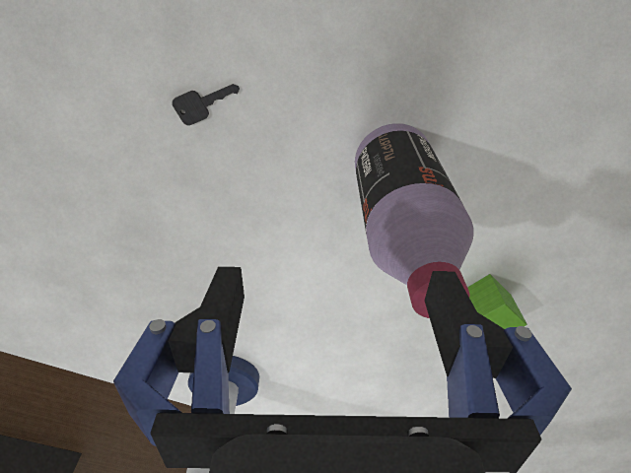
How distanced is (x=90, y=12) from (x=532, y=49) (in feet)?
1.023

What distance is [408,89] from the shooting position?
30.3cm

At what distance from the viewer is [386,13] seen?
273 millimetres

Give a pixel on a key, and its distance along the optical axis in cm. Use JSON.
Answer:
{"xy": [199, 103], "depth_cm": 30.7}

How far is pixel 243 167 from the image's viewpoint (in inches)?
13.50

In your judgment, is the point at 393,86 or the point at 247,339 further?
the point at 247,339

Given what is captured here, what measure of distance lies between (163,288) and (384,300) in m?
0.241

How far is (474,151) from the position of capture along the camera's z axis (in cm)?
33.4

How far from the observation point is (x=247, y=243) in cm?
39.3

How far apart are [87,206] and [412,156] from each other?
29.4 centimetres

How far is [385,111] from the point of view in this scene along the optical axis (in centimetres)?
31.4

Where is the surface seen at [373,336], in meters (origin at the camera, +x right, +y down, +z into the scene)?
(0.069, 0.120, 0.478)

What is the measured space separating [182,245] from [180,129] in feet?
0.401

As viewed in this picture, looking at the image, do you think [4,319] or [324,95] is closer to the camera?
[324,95]

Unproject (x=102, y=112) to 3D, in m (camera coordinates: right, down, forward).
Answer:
(-0.169, -0.098, 0.315)

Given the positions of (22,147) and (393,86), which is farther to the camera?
(22,147)

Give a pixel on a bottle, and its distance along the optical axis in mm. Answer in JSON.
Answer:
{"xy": [410, 210], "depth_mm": 228}

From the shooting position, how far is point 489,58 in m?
0.290

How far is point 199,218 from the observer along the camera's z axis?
0.375 metres

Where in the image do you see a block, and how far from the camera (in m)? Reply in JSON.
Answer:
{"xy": [495, 303], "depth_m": 0.390}
